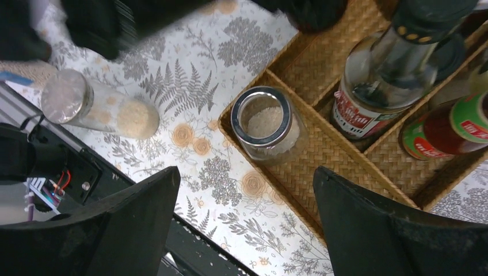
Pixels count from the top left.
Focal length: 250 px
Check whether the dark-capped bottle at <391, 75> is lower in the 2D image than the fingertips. No.
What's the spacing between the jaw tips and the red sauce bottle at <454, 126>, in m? 0.19m.
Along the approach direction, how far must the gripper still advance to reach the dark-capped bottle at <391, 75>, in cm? 6cm.
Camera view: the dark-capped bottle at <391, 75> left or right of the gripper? Right.
